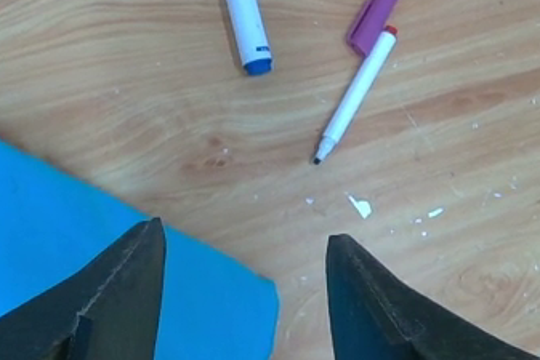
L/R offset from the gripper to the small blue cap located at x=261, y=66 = 6 millimeters to the right
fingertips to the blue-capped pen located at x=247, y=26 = 191 millimeters
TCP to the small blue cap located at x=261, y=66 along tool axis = 162 millimeters
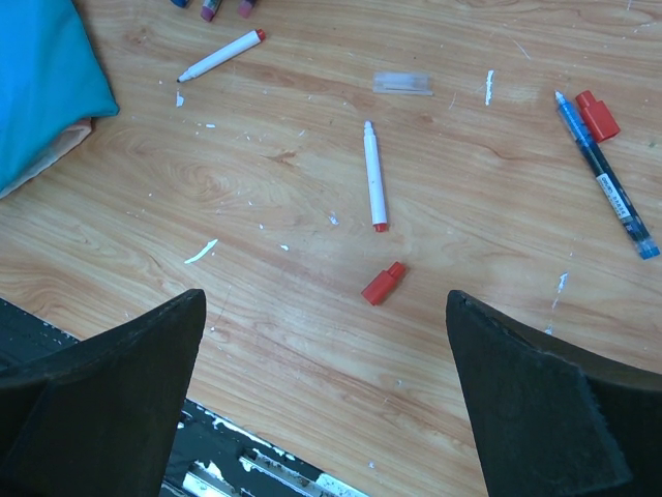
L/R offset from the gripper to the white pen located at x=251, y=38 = 56 millimeters to the left
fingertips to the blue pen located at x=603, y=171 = 216 millimeters
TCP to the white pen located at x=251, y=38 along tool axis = 260 millimeters
